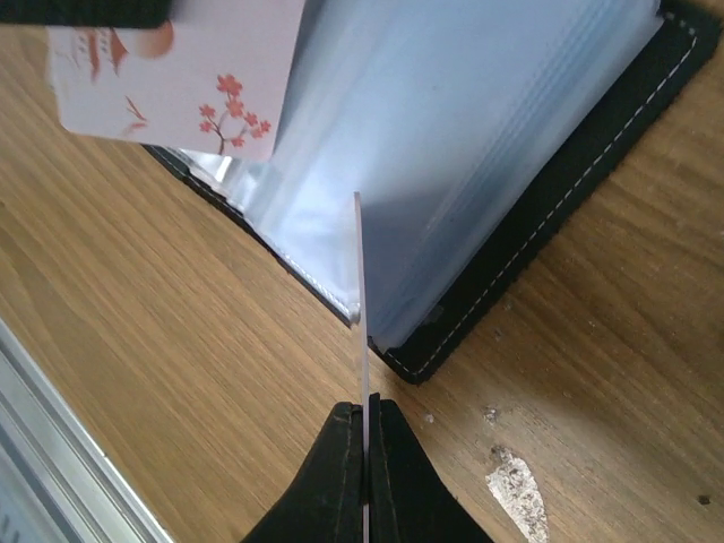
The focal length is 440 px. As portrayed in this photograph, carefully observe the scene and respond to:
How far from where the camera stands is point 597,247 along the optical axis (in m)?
0.10

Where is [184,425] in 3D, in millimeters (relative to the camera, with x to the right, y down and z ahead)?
(-71, 61, 175)

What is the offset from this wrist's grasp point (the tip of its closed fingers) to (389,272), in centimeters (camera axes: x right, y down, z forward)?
(0.6, -3.3, 1.6)

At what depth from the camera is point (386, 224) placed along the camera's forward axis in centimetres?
11.0

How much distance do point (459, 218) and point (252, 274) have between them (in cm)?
7.5

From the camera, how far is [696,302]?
9.4 centimetres

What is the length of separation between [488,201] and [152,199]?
12.5cm

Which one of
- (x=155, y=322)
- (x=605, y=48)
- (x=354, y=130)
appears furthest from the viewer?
(x=155, y=322)

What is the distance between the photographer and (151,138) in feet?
0.38

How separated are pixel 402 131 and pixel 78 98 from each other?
0.261 feet

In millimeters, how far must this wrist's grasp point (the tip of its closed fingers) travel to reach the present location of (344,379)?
43

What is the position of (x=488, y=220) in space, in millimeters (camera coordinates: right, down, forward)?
(28, -12, 101)

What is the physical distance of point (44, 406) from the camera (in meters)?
0.22

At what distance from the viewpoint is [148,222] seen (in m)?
0.17

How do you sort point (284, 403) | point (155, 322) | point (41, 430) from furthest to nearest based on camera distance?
1. point (41, 430)
2. point (155, 322)
3. point (284, 403)

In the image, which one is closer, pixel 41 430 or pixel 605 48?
pixel 605 48

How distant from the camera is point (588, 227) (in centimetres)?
10.1

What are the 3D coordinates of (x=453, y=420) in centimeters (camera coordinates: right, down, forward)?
(2.5, 4.1, 12.4)

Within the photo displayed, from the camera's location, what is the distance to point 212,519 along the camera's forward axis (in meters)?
0.18

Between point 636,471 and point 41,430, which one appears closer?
point 636,471

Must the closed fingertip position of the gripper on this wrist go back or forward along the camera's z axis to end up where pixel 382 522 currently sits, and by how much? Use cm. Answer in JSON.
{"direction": "back", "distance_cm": 4.1}

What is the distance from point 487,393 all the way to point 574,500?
3.4 centimetres

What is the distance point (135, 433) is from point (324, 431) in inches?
5.98

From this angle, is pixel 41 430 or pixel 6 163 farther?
pixel 41 430

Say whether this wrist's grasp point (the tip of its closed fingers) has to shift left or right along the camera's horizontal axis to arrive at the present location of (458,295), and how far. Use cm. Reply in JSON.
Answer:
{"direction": "right", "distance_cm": 2.4}

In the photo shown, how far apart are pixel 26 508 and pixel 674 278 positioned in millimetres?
324

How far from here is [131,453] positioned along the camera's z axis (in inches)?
7.63
